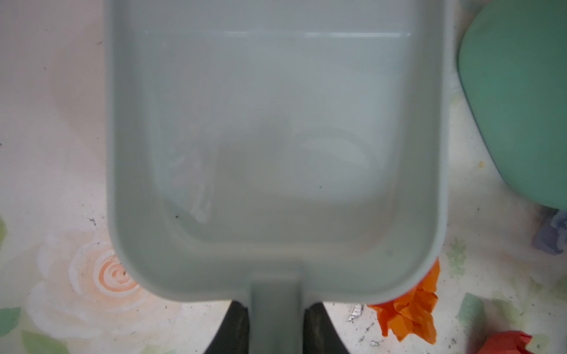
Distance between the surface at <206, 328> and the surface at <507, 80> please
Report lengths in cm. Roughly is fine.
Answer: The distance is about 28 cm.
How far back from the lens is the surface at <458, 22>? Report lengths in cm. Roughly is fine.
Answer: About 17 cm from the camera.
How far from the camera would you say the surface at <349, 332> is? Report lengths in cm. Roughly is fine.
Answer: 17 cm or so.
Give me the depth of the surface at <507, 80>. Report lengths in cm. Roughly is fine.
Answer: The camera is 14 cm from the surface at <507, 80>.
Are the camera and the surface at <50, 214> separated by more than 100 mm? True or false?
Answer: true
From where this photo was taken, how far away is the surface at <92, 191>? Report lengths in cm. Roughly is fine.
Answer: About 13 cm from the camera.
